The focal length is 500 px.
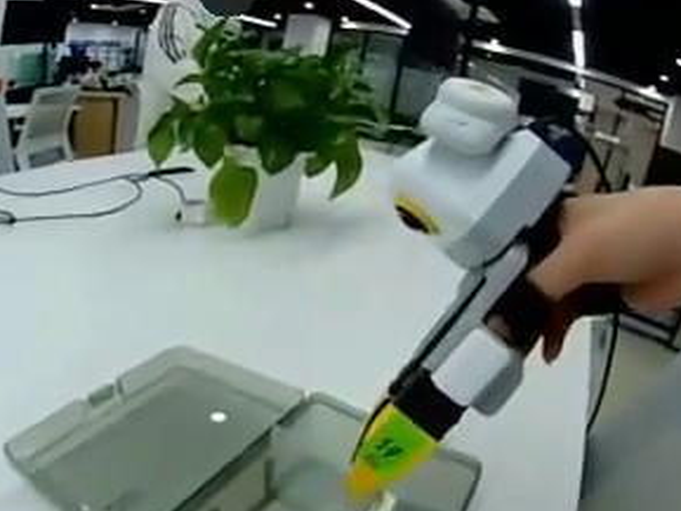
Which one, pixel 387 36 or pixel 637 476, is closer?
pixel 637 476

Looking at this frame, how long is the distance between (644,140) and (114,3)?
5985mm

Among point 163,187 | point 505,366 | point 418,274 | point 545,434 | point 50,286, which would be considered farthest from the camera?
point 163,187

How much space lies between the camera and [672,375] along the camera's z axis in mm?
318

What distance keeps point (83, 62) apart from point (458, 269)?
5285 millimetres

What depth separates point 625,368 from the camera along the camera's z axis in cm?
212.0

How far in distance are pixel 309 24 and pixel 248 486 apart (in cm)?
592.3

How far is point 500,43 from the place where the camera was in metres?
5.205

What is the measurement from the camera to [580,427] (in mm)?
386

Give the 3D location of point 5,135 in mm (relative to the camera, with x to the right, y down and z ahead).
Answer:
(-801, -330, 987)

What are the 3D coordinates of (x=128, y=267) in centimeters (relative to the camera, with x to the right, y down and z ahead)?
(-25.1, 0.7, 55.3)

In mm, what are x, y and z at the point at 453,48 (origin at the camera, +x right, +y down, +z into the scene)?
(487, -937, 2038)

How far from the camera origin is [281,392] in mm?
313

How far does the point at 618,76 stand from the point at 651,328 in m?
3.710

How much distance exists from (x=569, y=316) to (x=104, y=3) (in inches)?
236.96

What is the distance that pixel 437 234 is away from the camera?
0.241 m

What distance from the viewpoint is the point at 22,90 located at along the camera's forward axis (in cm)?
300.2

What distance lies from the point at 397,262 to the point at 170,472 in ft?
1.687

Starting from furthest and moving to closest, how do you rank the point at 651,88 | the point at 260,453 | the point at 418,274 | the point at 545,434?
the point at 651,88
the point at 418,274
the point at 545,434
the point at 260,453

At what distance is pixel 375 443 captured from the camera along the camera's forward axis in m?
0.211

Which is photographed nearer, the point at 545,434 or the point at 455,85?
the point at 455,85

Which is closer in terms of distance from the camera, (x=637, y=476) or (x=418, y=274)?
(x=637, y=476)

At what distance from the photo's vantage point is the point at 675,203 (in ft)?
0.624
